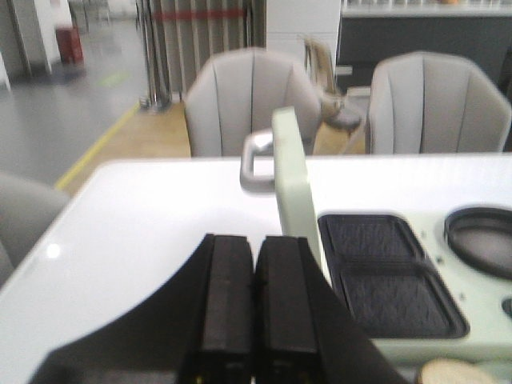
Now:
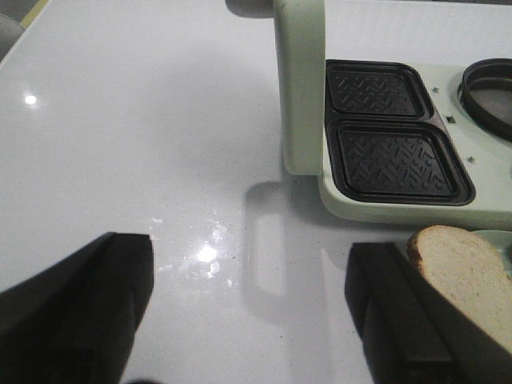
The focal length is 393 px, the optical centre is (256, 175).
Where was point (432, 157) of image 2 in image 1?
[427, 295]
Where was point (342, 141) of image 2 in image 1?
[345, 283]
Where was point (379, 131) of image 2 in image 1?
[378, 273]
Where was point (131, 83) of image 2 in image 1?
[162, 239]
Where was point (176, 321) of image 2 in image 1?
out of view
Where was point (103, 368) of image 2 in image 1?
on the gripper
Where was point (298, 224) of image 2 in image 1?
hidden
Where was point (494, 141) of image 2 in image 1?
[480, 278]
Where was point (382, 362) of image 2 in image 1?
on the gripper
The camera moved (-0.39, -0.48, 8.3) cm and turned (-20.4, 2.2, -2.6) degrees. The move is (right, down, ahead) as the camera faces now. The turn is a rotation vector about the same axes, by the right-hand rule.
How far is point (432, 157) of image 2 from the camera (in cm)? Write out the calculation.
Same point in image 1: (427, 295)
Lens distortion: small
Without the rotation = (427, 295) rotated by (20.4, -2.2, 2.6) degrees = (400, 158)
Disparity in x = 400 - 432 = -32 px
Pixels from centre = 400 - 256 = 144 px
Depth = (focal length × move right - pixels from centre × move ahead) / disparity = (393 × (-0.39) - 144 × 8.3) / (-32) = (-153.27 - 1195.2) / (-32) = -1348.47 / (-32) = 42.1 cm
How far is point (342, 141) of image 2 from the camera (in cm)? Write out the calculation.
Same point in image 1: (345, 283)
Lens distortion: small
Without the rotation = (345, 283) rotated by (20.4, -2.2, 2.6) degrees = (325, 144)
Disparity in x = 325 - 342 = -17 px
Pixels from centre = 325 - 256 = 69 px
Depth = (focal length × move right - pixels from centre × move ahead) / disparity = (393 × (-0.39) - 69 × 8.3) / (-17) = (-153.27 - 572.7) / (-17) = -725.97 / (-17) = 42.7 cm
